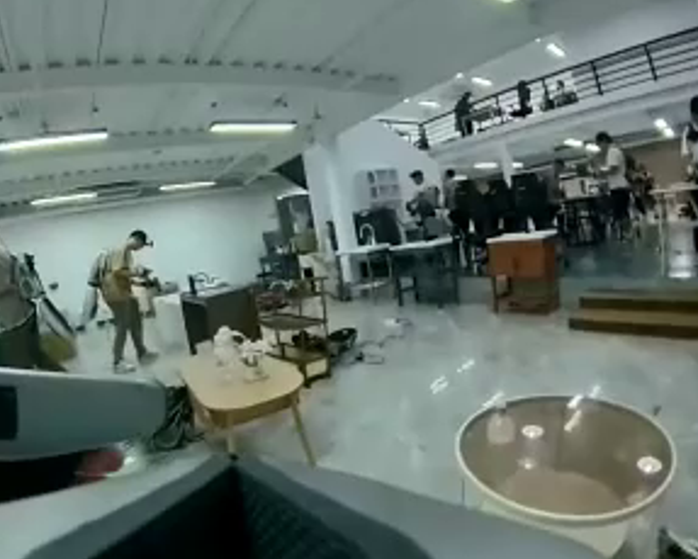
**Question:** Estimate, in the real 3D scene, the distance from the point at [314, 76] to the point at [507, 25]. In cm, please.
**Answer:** 201.0 centimetres

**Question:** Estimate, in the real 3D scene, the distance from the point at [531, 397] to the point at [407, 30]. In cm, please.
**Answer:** 332.0 centimetres

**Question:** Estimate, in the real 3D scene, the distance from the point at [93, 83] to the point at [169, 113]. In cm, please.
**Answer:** 154.4 centimetres

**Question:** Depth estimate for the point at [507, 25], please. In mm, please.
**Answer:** 3247 millimetres

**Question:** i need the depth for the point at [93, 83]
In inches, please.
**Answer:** 87.0 inches

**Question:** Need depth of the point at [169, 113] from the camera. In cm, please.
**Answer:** 369.9 centimetres

